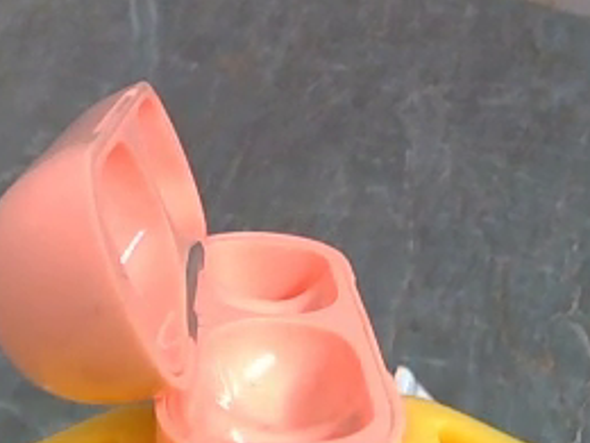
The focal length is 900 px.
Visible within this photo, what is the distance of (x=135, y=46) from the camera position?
63.3 centimetres

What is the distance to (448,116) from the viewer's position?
580 millimetres

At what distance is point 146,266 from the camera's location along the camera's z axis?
81 mm

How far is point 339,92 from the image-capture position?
0.599m

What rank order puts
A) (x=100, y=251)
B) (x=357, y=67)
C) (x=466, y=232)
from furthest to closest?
(x=357, y=67)
(x=466, y=232)
(x=100, y=251)

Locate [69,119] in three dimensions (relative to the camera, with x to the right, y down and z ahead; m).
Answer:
(-0.146, -0.066, 0.567)

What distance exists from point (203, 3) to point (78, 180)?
638 mm

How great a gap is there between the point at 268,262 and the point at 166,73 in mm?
522

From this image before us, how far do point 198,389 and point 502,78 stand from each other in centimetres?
57.3

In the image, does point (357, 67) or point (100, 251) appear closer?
point (100, 251)

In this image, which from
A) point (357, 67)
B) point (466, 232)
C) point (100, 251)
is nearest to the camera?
point (100, 251)

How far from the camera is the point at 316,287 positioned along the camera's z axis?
0.336 ft

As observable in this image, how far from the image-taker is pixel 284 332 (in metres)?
0.084

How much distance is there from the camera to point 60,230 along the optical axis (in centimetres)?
6.7

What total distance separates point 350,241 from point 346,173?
58mm

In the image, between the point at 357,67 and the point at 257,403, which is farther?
the point at 357,67

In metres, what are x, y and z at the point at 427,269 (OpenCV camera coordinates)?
(0.069, 0.024, 0.479)

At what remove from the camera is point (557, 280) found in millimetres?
477

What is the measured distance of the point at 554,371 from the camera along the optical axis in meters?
0.433

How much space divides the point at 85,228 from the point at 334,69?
56.3cm

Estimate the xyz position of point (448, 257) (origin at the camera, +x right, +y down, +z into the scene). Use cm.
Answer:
(8.1, 1.8, 48.6)

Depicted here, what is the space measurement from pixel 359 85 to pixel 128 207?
1.739 feet
